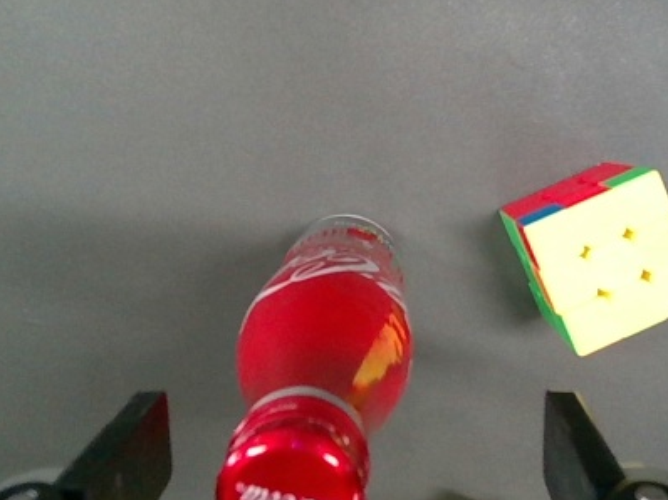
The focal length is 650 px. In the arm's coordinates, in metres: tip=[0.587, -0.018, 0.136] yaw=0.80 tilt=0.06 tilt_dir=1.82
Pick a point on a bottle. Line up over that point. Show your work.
Bottle: at (324, 341)
Going straight down, the gripper lands at: (349, 404)
Error right in the picture ≈ -0.005 m
Error up in the picture ≈ 0.014 m
Picture right, in the arm's axes = (cos(yaw), sin(yaw)) = (cos(0.80), sin(0.80)) = (0.697, 0.717)
Picture up, in the arm's axes = (-sin(yaw), cos(yaw)) = (-0.717, 0.697)
Move = error right × picture right + error up × picture up = -0.005 × (0.697, 0.717) + 0.014 × (-0.717, 0.697) = (-0.014, 0.006) m
Target = tip + move = (0.587, -0.018) + (-0.014, 0.006) = (0.573, -0.012) m
Length of the move = √((-0.014)² + 0.006²) = 0.015 m
Lined up before the move (within 0.02 m)? 0.015 < 0.02, so yes
